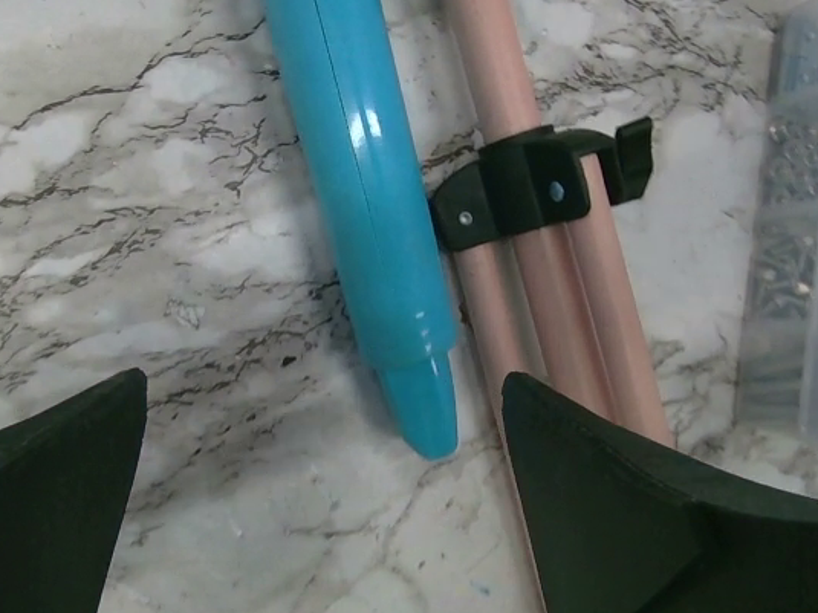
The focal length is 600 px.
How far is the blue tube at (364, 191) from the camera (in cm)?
17.6
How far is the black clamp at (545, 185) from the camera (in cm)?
18.5
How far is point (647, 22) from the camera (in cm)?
24.9
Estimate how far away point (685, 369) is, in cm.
26.0
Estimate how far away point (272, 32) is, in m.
0.172
